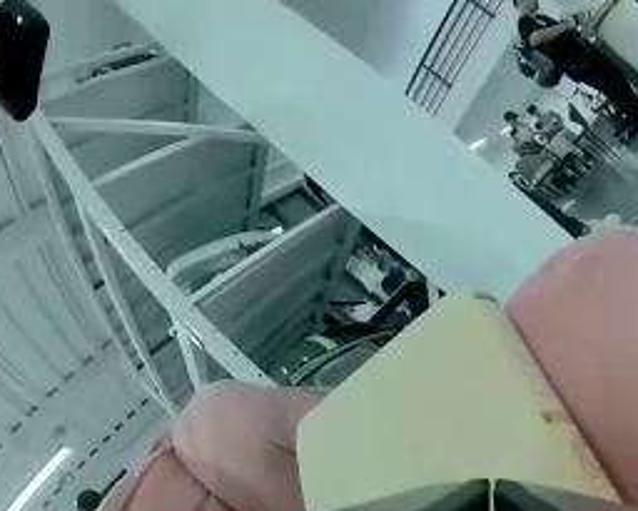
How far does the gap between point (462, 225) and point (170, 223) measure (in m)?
0.936

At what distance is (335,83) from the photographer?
39.41 inches

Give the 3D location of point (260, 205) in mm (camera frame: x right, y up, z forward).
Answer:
(-241, 202, 1649)

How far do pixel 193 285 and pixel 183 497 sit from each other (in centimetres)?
63.8

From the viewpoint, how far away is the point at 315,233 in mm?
1039

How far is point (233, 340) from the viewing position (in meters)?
1.117

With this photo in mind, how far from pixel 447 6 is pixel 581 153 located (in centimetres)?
372.6

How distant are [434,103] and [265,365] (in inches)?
254.75

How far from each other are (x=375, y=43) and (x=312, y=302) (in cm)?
700.4

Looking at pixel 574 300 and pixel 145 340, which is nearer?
pixel 574 300

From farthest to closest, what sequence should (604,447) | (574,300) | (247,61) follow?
(247,61), (574,300), (604,447)

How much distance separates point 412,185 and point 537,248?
339mm

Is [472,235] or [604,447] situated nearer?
[604,447]

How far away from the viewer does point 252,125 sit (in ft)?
3.595

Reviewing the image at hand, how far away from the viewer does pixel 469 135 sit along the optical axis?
20.886ft

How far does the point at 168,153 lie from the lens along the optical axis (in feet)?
3.602

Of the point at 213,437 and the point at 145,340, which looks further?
the point at 145,340

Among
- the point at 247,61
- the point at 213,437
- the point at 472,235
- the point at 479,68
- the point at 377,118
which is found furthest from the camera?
the point at 479,68

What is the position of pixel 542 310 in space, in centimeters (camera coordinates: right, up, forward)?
(12.9, -3.2, 19.4)

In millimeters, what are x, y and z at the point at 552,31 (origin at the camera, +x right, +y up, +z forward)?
(1580, 1800, 2300)

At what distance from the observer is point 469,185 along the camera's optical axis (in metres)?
0.856

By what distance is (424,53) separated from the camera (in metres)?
6.415

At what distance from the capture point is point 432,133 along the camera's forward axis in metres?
0.904
